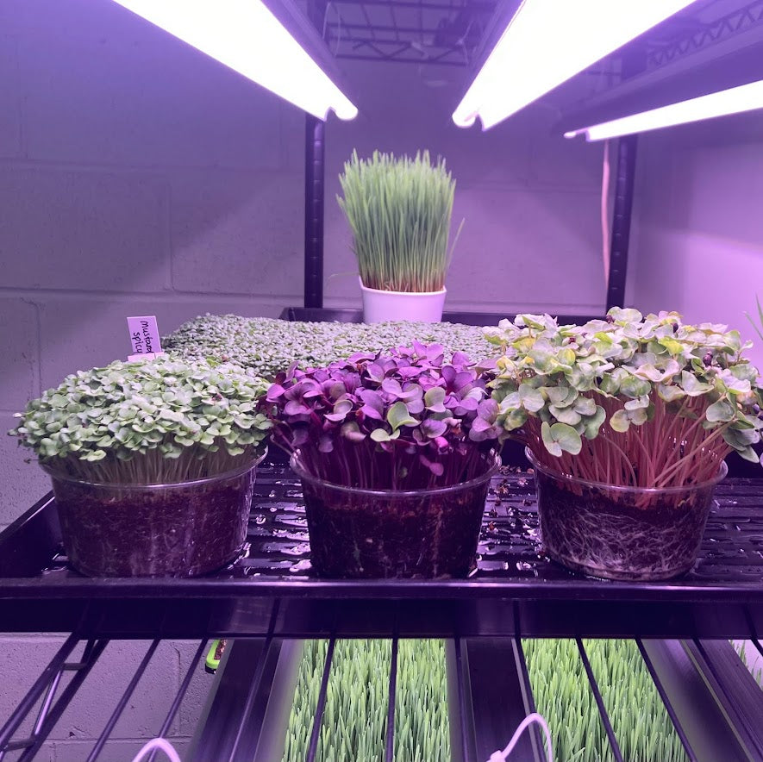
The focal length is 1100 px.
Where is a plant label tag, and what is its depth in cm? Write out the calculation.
Location: (144, 337)
Endpoints: (141, 315), (146, 359)
Apparent size = √((146 − 141)² + (359 − 315)²) = 44 px
Physical size ≈ 3.2 cm
Distance from the camera = focal length × physical size ÷ apparent size = 1100 × 3.2 ÷ 44 = 80.0 cm
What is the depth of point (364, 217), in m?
1.00
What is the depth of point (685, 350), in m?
0.62
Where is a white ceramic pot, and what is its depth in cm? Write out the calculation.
Location: (402, 305)
Endpoints: (363, 304), (443, 305)
Apparent size = √((443 − 363)² + (305 − 304)²) = 80 px
Physical size ≈ 7.3 cm
Distance from the camera = focal length × physical size ÷ apparent size = 1100 × 7.3 ÷ 80 = 100.4 cm
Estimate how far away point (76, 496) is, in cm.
62.4
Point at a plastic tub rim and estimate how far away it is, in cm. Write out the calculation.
Location: (158, 485)
Endpoints: (53, 478), (263, 459)
Apparent size = √((263 − 53)² + (478 − 459)²) = 211 px
Physical size ≈ 12.2 cm
Distance from the camera = focal length × physical size ÷ apparent size = 1100 × 12.2 ÷ 211 = 63.6 cm
